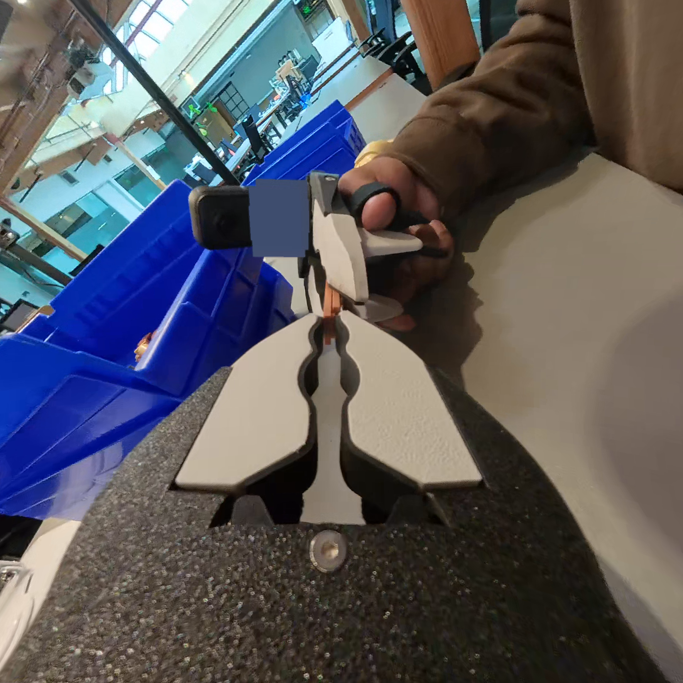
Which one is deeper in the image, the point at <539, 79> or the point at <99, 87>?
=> the point at <99, 87>
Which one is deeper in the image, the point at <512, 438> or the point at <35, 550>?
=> the point at <35, 550>
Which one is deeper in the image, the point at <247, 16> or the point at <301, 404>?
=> the point at <247, 16>
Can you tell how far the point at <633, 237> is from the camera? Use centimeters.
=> 19.3 cm
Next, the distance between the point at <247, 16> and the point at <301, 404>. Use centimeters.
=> 718.3 cm
